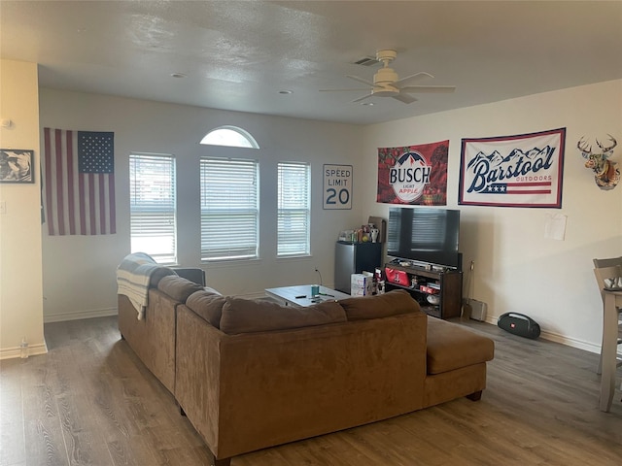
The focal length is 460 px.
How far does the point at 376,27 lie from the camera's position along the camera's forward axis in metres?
3.11

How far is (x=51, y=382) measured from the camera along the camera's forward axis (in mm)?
3619

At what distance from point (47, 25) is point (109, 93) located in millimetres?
2219

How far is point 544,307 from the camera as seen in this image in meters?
5.00

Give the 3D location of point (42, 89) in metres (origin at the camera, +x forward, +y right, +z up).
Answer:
(5.12, -2.96, 1.58)

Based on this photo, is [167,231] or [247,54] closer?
[247,54]

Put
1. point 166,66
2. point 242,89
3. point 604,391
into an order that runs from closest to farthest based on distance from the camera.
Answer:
1. point 604,391
2. point 166,66
3. point 242,89

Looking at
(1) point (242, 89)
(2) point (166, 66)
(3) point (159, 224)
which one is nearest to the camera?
(2) point (166, 66)

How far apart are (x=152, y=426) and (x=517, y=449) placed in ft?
7.36

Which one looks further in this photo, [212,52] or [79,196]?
[79,196]

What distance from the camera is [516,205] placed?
206 inches

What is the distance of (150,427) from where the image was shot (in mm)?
2934

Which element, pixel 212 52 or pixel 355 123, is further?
pixel 355 123

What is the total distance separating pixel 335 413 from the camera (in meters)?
2.82

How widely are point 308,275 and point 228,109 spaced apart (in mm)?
2701

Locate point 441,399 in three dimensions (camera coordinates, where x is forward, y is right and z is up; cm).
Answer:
(326, 92, -117)

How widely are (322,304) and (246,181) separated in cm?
397

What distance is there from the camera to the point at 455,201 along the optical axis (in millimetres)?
5977

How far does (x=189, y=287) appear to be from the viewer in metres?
3.20

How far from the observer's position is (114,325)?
17.0ft

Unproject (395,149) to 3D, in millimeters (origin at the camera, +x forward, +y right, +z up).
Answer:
(6871, 1244, 1230)

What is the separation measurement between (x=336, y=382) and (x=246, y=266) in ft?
13.0

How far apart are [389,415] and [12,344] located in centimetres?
342
